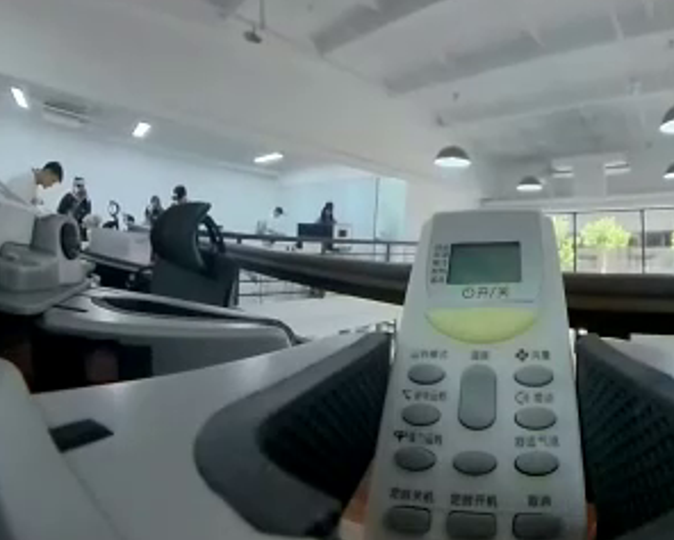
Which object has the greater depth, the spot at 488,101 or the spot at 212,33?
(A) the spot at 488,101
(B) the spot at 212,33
A
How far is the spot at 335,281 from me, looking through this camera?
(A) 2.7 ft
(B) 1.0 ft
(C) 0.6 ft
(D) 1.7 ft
A
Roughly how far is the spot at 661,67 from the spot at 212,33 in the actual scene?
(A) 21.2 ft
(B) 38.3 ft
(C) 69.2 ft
A
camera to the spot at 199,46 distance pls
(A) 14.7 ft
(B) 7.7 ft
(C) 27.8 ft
A
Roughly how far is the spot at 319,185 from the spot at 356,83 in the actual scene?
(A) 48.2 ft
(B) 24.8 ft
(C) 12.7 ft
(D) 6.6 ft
D
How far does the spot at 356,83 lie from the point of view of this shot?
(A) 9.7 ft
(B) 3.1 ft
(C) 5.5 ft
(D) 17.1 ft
D
